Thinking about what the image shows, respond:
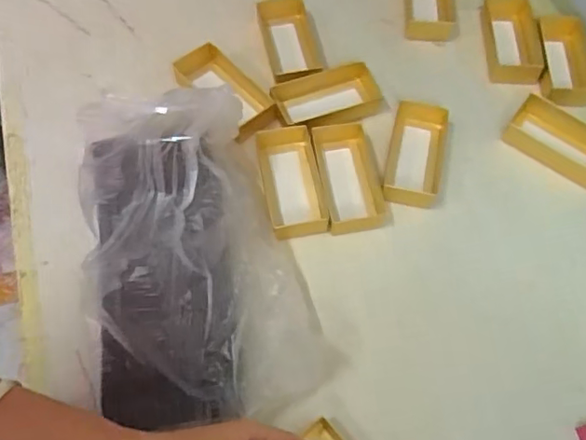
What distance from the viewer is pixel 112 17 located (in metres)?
0.695

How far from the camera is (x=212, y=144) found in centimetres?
52.6

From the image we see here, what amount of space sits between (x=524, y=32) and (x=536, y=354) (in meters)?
0.421

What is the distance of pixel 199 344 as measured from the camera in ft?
1.519

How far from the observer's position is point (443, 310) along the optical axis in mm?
547

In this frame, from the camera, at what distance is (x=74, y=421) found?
326mm

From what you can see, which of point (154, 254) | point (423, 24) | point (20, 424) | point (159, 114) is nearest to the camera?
point (20, 424)

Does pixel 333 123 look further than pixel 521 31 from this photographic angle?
No

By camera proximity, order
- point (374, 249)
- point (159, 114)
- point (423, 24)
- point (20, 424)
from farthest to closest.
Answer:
1. point (423, 24)
2. point (374, 249)
3. point (159, 114)
4. point (20, 424)

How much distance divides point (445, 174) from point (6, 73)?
0.502m

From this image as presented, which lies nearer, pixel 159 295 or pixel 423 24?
pixel 159 295

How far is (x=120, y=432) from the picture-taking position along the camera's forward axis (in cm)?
33.0

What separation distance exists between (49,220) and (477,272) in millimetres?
432

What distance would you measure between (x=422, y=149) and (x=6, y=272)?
108.2cm

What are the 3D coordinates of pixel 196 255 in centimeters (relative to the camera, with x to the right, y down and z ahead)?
(-8.1, 3.0, 47.7)

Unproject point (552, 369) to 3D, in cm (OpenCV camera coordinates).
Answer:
(24.3, 14.0, 51.8)

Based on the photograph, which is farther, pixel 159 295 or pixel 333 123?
pixel 333 123

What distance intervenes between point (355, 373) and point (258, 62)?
40.6 cm

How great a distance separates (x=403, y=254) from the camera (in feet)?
1.882

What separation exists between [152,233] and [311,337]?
163mm

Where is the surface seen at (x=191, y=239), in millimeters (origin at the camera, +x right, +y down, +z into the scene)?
(-88, 17, 496)

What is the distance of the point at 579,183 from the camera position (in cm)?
59.8

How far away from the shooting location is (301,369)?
1.622ft
